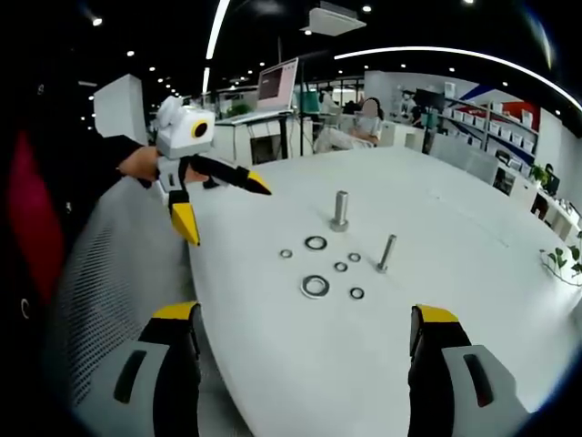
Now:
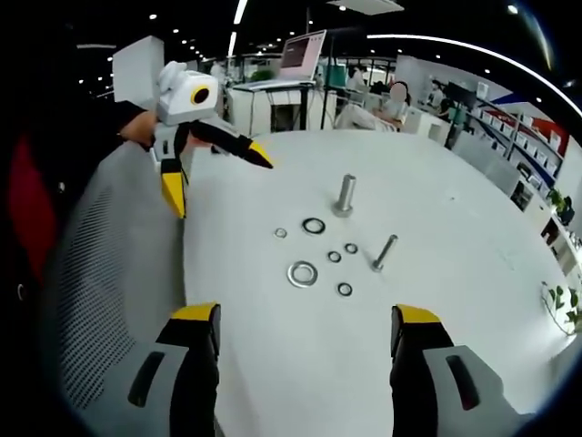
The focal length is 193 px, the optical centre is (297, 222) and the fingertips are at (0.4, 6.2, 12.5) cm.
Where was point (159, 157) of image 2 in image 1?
[166, 188]
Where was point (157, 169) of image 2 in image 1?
[165, 201]
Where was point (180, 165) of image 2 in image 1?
[187, 196]
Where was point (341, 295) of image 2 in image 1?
[354, 299]
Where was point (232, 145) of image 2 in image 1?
[231, 176]
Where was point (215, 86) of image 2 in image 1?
[212, 120]
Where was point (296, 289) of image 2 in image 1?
[312, 301]
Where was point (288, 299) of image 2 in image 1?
[305, 310]
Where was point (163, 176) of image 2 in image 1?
[173, 206]
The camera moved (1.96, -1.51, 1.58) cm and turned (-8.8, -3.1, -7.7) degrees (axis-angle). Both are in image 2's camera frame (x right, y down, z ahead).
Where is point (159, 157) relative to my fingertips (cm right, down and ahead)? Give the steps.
In image 1: (166, 188)
Lens distortion: too large to triangulate
Depth ~ 16.0 cm
Right of the camera ~ -14.9 cm
Down from the camera ~ -7.1 cm
Offset = (right, down, depth) - fingertips = (-14.9, -7.1, 16.0) - (0.4, 6.2, 12.5) = (-15.3, -13.3, 3.5) cm
Between the fingers? no
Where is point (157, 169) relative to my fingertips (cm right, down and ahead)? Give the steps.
In image 1: (165, 201)
Lens distortion: too large to triangulate
Depth ~ 15.9 cm
Right of the camera ~ -14.8 cm
Down from the camera ~ -5.6 cm
Offset = (right, down, depth) - fingertips = (-14.8, -5.6, 15.9) - (0.4, 6.2, 12.5) = (-15.2, -11.8, 3.4) cm
Between the fingers? no
